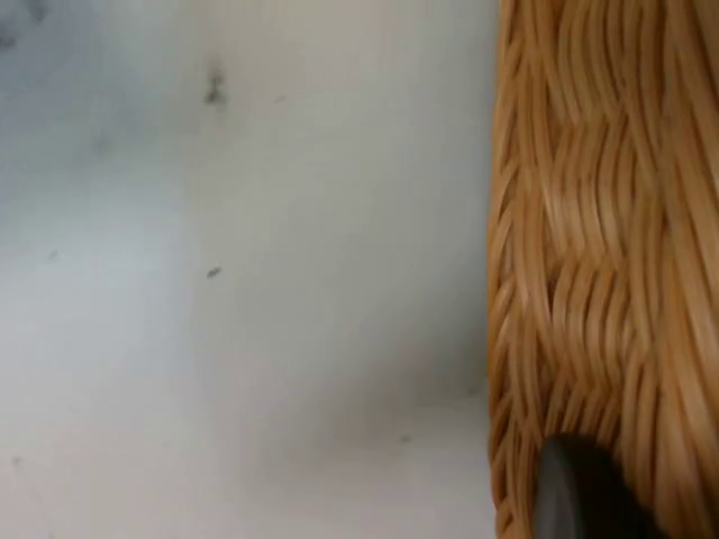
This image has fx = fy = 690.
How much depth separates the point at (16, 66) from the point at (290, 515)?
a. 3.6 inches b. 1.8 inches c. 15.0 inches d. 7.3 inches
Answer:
b
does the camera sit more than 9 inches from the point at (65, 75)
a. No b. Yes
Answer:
a
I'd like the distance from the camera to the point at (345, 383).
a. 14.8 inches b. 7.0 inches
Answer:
b
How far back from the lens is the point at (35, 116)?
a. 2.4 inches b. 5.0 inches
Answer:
b
